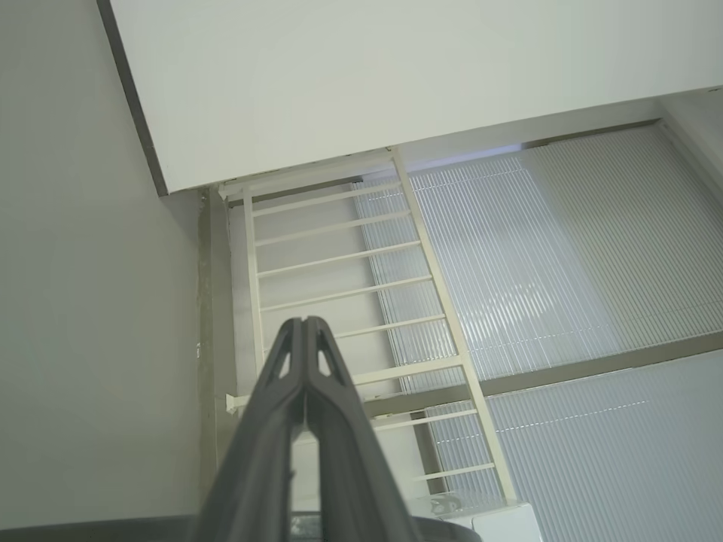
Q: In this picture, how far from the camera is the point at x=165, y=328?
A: 1.124 m or so.
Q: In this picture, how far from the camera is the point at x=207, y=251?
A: 1.467 m or so.
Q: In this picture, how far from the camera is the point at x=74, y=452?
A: 0.668 m or so.
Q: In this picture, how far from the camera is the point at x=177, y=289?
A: 1.266 m or so.
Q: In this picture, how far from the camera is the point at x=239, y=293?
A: 1.529 m or so.
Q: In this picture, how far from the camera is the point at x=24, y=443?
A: 0.563 m or so.
